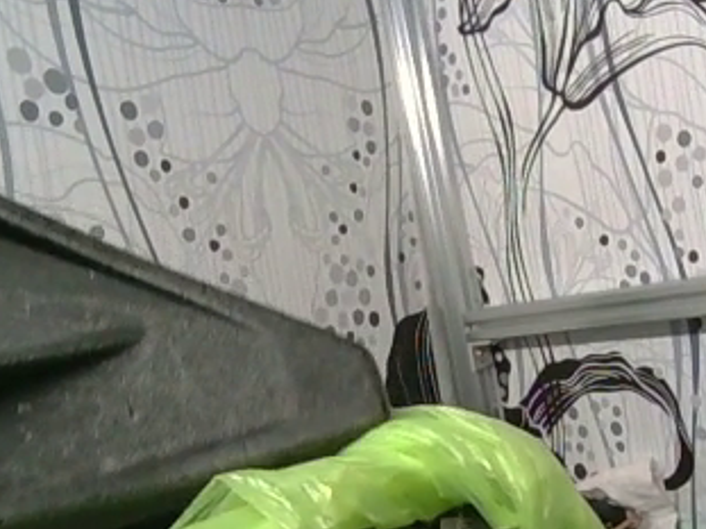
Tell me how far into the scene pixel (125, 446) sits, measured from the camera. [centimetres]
Approximately 12.6cm
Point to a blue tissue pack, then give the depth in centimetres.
Can't see any blue tissue pack
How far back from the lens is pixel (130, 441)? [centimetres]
Approximately 12.7cm
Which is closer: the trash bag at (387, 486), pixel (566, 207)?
The trash bag at (387, 486)
